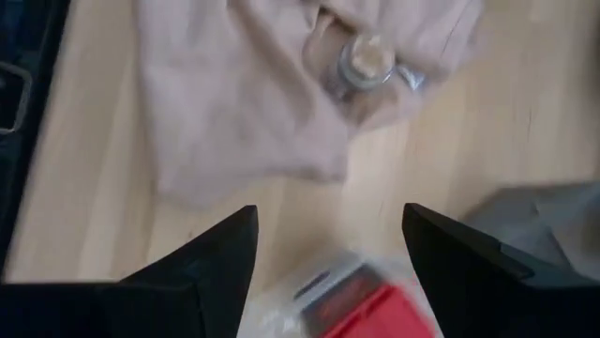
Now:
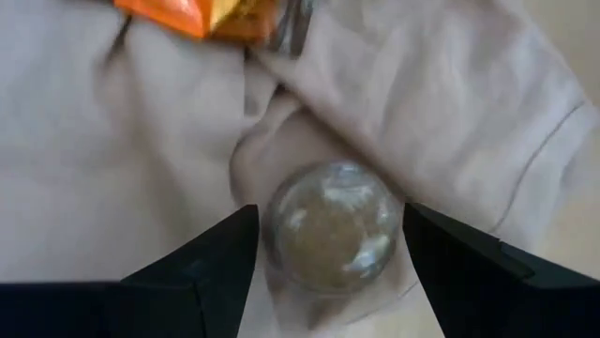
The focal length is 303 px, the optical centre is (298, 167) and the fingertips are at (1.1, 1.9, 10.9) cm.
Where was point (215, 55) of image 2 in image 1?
out of view
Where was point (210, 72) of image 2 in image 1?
[284, 6]
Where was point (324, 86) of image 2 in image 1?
[345, 3]
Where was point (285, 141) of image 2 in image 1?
[327, 39]
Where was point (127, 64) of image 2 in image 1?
[239, 4]
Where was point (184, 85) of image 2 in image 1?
[274, 14]
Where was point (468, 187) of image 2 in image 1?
[423, 46]
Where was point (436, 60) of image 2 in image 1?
out of view
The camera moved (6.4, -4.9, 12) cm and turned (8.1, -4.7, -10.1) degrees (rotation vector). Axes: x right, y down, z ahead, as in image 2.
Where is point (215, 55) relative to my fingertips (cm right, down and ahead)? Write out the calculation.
In image 1: out of view, so can't triangulate
Depth by eye ~ 12.8 cm
Right of the camera = (x - centre x) * depth / focal length = (215 - 298) * 12.8 / 303 = -3.5 cm
Down from the camera = (y - centre y) * depth / focal length = (55 - 167) * 12.8 / 303 = -4.7 cm
Offset = (right, down, depth) - fingertips = (-3.5, -4.7, 12.8) - (1.1, 1.9, 10.9) = (-4.6, -6.6, 1.9) cm
Between the fingers? no
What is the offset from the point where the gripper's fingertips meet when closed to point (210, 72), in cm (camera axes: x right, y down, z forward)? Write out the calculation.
In image 1: (284, 6)
Lens distortion: small
Corrected for the turn = (284, 6) rotated by (-8.1, 4.7, 10.1) degrees = (332, 59)
Shift in x = 332 - 210 = 122 px
Pixels from centre = 332 - 298 = 34 px
Depth = (focal length * move right - pixels from centre * move ahead) / shift = (303 * 6.4 - 34 * 12) / 122 = (1939.2 - 408) / 122 = 1531.2 / 122 = 12.6 cm
Right of the camera = (x - centre x) * depth / focal length = (210 - 298) * 12.6 / 303 = -3.7 cm
Down from the camera = (y - centre y) * depth / focal length = (72 - 167) * 12.6 / 303 = -4.0 cm
Offset = (right, down, depth) - fingertips = (-3.7, -4.0, 12.6) - (1.1, 1.9, 10.9) = (-4.8, -5.9, 1.7) cm
Between the fingers? no
